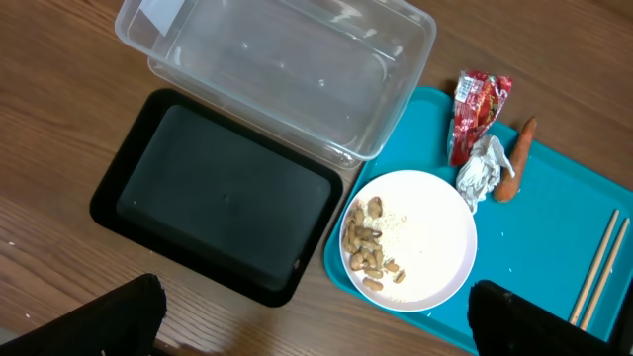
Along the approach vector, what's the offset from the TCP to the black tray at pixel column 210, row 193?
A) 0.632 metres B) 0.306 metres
B)
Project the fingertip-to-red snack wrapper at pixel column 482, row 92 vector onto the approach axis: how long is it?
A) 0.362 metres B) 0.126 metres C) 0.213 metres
A)
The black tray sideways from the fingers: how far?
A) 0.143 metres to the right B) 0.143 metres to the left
B)
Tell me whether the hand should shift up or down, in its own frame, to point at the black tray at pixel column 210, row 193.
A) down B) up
A)
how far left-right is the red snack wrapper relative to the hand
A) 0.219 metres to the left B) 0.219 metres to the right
B)
